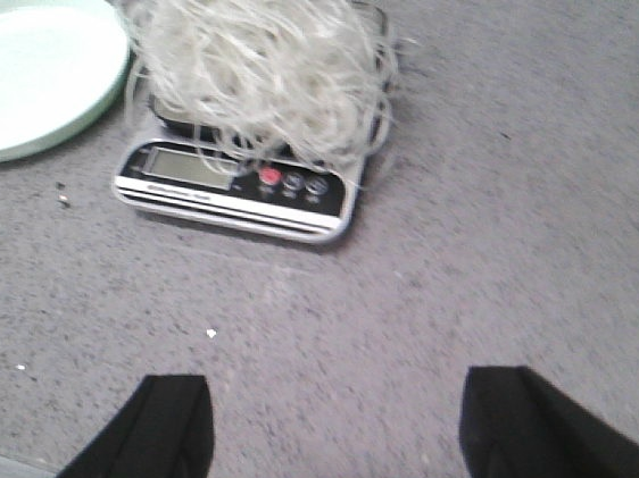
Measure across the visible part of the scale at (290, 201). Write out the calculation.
Real size: about 14.9 cm
Opposite edges: (128, 149), (352, 211)
Size in pixels = sqrt((352 - 128)^2 + (211 - 149)^2) = 232 px
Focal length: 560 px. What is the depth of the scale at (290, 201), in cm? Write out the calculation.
Depth = focal length * real size / size in pixels = 560 * 14.9 / 232 = 36.0 cm
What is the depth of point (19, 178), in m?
0.374
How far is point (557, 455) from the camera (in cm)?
8.4
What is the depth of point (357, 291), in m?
0.325
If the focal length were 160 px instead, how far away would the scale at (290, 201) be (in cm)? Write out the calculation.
Depth = focal length * real size / size in pixels = 160 * 14.9 / 232 = 10.3 cm
